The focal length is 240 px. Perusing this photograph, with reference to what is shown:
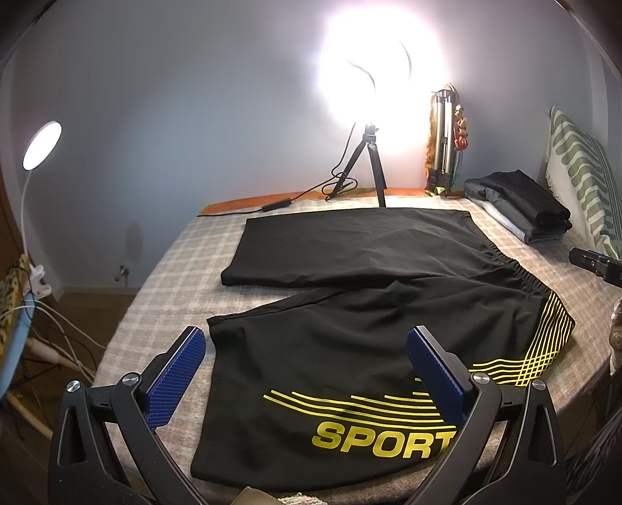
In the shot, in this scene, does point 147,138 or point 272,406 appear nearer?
point 272,406

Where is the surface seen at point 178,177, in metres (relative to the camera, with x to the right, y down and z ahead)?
(-0.363, -0.229, 0.581)

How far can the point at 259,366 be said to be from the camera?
0.674ft

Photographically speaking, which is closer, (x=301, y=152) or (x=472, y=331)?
(x=472, y=331)

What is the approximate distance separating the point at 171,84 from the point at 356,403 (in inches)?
29.26

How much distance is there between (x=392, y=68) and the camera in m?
0.408

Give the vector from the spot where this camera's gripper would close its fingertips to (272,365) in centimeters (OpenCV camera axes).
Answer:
(-3.2, 6.5, 7.6)

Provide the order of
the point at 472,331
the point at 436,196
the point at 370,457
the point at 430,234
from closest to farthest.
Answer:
the point at 370,457, the point at 472,331, the point at 430,234, the point at 436,196

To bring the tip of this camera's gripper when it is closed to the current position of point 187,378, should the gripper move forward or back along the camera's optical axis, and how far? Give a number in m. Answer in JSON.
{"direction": "back", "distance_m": 0.045}

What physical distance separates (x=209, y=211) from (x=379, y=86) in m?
0.532

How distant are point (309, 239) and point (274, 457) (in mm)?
316

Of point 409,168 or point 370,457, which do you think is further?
point 409,168

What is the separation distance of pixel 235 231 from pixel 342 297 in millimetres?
274

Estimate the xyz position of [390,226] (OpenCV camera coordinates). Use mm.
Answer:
(147, -55, 397)

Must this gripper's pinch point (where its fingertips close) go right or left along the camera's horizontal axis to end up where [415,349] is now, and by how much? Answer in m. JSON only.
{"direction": "right", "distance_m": 0.049}

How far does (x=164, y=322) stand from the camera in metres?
0.269

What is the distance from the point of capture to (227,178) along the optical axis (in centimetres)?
59.3

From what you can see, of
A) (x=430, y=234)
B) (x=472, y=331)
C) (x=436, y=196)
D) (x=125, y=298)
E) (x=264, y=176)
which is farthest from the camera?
(x=125, y=298)

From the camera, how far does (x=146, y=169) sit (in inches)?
21.74

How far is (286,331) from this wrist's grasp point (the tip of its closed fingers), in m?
0.119

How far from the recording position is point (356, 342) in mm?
223

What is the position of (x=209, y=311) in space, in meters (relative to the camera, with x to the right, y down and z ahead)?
(-0.124, 0.068, 0.282)

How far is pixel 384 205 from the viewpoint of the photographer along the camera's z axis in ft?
1.569

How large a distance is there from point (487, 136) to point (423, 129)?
246mm

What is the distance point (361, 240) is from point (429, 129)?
0.407 m

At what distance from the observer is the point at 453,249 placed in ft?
1.074

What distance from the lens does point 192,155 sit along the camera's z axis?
1.799 feet
